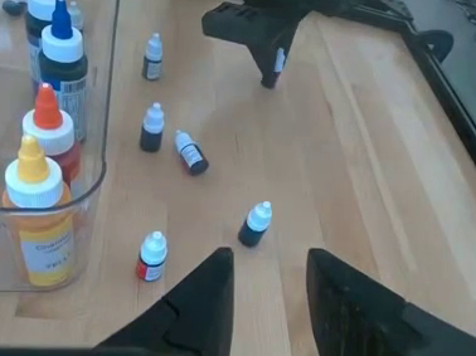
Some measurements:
1. Scanning the image from left to right, is the small bottle at (154, 244) passed before the tiny dark food coloring bottle at (258, 219)?
yes
2. Bucketing x into two bins where bin 0 is the right half, which does the small bottle at (154, 244) fall in, column 0 or column 1?
column 1
